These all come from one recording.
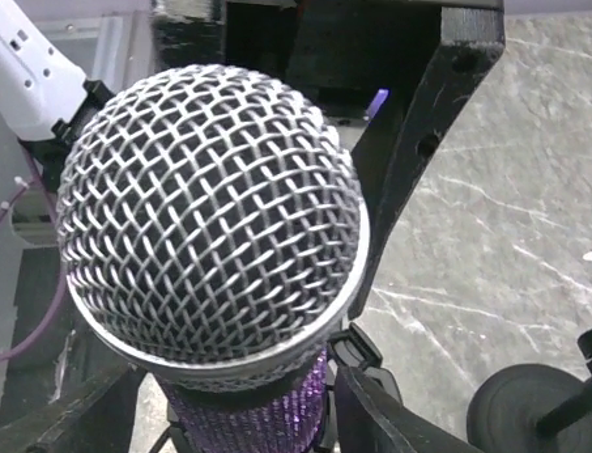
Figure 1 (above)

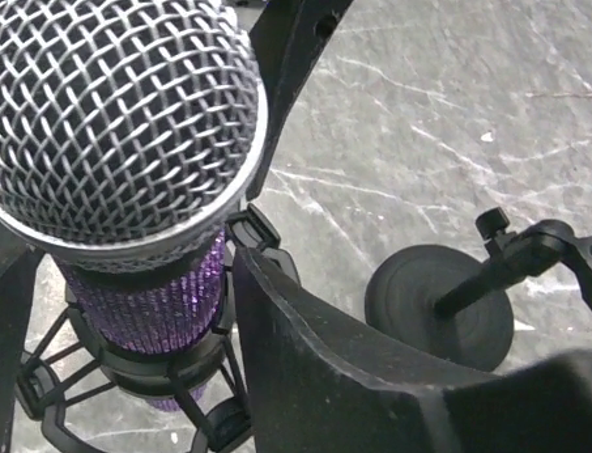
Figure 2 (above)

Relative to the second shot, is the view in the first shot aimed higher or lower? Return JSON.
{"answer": "higher"}
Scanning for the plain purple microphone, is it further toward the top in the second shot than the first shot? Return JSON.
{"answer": "yes"}
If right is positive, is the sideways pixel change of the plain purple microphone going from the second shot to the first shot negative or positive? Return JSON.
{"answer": "positive"}
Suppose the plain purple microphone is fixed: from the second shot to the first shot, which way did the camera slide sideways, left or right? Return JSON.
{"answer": "left"}
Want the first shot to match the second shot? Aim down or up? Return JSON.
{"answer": "down"}
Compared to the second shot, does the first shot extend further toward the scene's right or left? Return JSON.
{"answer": "left"}
